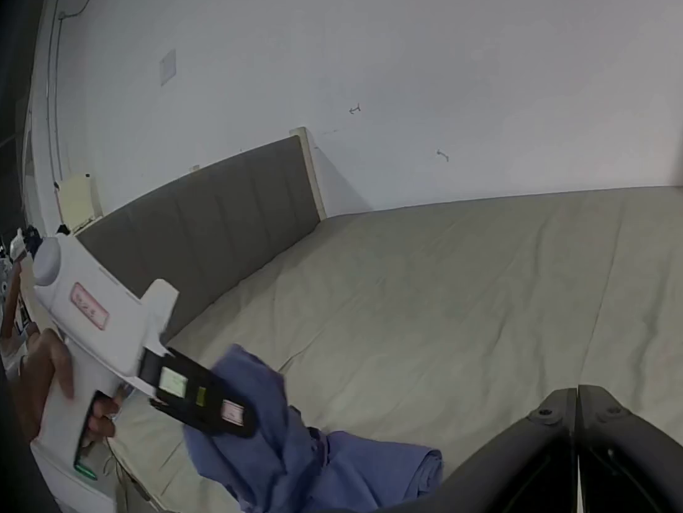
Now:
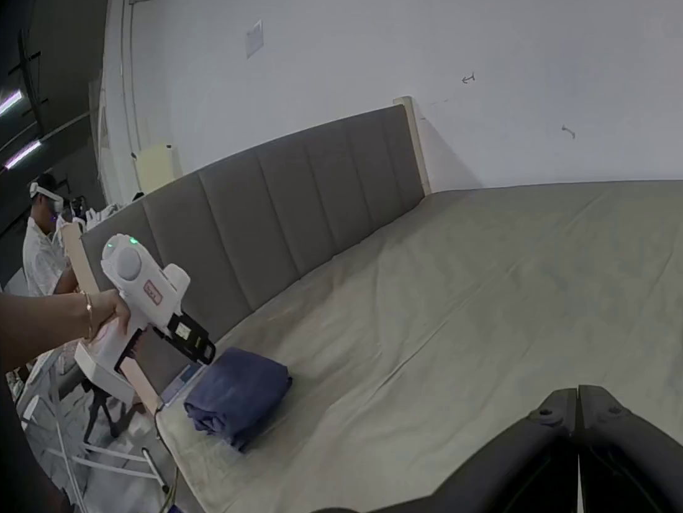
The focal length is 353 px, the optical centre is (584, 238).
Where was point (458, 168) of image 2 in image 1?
[349, 194]
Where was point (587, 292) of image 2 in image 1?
[435, 295]
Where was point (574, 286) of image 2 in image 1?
[426, 291]
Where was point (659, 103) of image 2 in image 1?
[522, 125]
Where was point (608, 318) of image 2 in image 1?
[446, 315]
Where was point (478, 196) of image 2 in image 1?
[365, 219]
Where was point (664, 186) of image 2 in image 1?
[527, 200]
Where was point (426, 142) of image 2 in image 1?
[319, 170]
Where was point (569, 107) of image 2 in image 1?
[442, 133]
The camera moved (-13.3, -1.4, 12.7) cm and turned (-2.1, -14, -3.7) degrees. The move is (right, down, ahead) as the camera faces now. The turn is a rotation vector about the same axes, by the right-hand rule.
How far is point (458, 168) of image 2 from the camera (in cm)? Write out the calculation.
In image 1: (349, 194)
Lens distortion: too large to triangulate
Estimated depth ≈ 124.4 cm
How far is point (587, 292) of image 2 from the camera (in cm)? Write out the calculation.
In image 1: (435, 295)
Lens distortion: too large to triangulate
Estimated depth ≈ 55.7 cm
